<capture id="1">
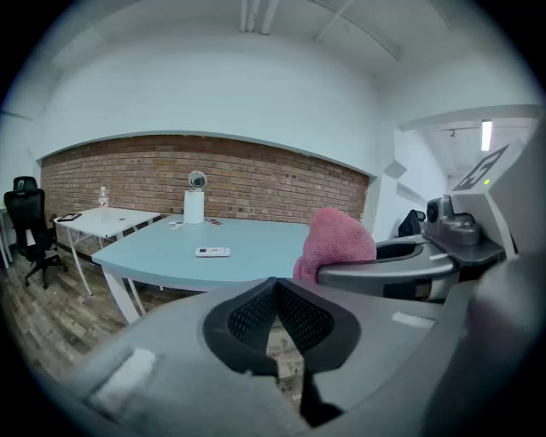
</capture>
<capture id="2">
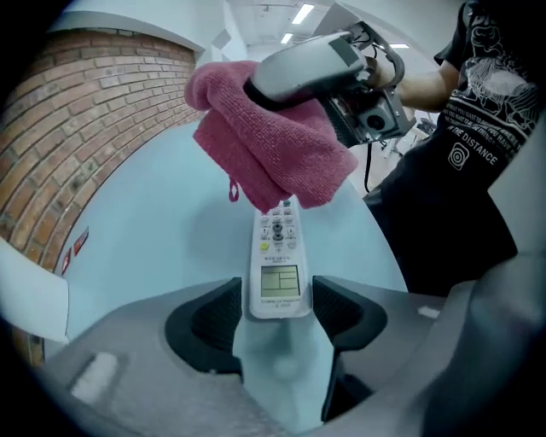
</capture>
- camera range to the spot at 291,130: 6.4 cm.
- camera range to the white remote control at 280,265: 10.7 cm.
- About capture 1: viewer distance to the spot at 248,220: 108.2 cm.
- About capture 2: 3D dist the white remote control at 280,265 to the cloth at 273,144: 9.2 cm.
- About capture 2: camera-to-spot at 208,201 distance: 17.7 cm.
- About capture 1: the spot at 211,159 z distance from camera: 94.9 cm.
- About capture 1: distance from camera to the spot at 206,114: 76.0 cm.
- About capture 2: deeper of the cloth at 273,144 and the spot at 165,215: The spot at 165,215.
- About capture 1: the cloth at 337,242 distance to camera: 10.6 cm.
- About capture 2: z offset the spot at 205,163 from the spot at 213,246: 11.5 cm.
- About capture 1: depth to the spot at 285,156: 110.0 cm.
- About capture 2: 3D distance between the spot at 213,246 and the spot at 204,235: 2.0 cm.
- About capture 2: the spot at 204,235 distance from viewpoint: 14.0 cm.
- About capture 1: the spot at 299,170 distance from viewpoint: 115.5 cm.
